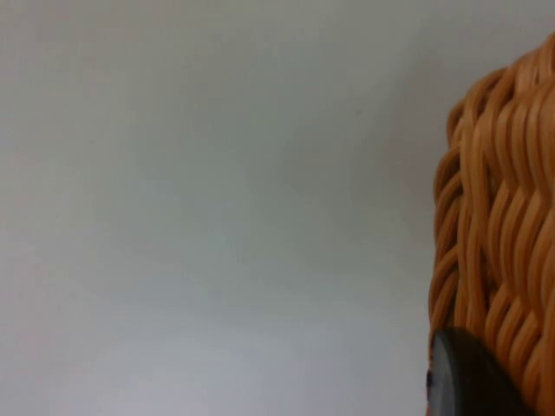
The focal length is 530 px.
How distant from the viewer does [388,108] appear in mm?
304

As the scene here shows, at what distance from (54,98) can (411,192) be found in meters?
0.197

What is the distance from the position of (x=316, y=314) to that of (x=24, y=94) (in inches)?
7.03

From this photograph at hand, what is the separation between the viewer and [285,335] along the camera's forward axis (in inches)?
11.22

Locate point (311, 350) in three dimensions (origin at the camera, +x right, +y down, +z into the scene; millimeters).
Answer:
(17, 73, 292)

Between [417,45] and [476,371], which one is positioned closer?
[476,371]

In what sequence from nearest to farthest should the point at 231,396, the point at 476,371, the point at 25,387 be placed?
1. the point at 476,371
2. the point at 25,387
3. the point at 231,396

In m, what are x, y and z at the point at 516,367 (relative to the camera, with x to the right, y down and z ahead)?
(0.050, 0.031, 0.113)

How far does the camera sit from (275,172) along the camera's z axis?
27.8 cm

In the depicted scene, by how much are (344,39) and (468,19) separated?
89 millimetres

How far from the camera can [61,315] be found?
0.783 feet

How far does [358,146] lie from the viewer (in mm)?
298

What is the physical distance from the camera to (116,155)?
0.804 ft

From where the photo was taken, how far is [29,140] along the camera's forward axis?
230 millimetres

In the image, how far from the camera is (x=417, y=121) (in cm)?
31.3

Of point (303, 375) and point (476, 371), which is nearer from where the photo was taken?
point (476, 371)

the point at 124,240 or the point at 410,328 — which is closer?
the point at 124,240

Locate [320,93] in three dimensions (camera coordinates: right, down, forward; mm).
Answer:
(21, -67, 286)

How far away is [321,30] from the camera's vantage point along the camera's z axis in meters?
0.285

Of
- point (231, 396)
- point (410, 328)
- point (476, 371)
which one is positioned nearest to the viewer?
point (476, 371)

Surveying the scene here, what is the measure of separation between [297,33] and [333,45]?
22 mm

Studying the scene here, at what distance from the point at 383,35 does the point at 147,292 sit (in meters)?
0.189

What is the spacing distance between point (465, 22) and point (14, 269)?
282 millimetres
